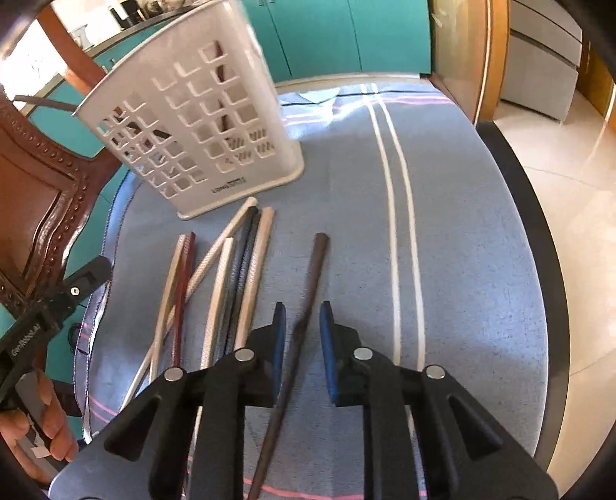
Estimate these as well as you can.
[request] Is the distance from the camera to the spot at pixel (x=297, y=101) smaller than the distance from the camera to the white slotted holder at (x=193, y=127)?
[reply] No.
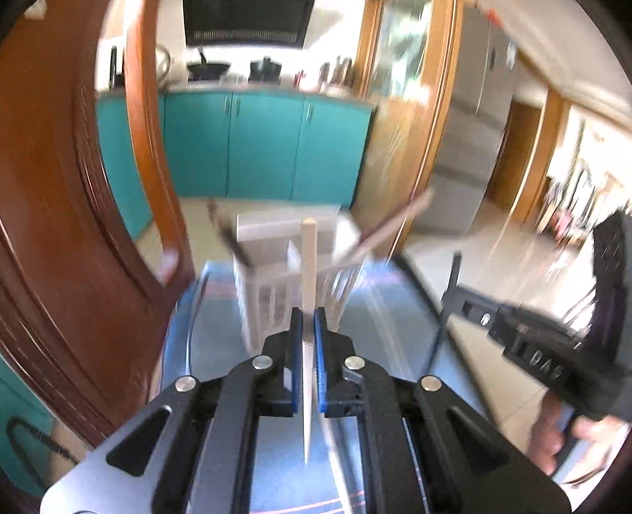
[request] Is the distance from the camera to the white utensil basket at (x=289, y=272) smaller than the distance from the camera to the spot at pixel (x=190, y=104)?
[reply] Yes.
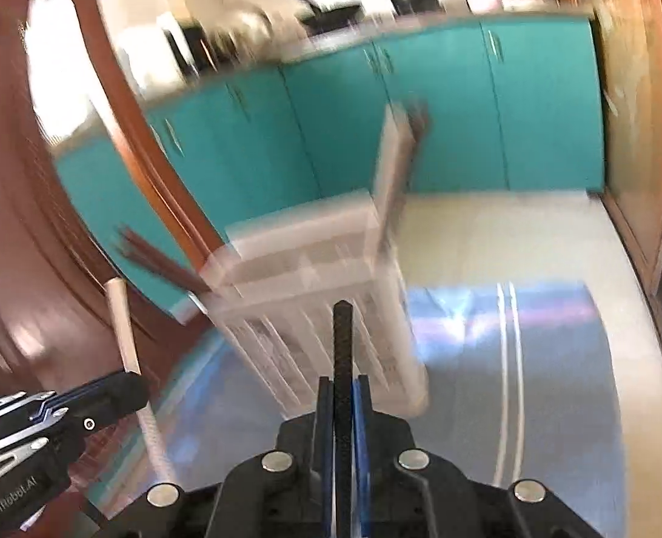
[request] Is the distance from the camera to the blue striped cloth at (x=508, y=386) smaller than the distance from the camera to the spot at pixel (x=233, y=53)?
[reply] Yes.
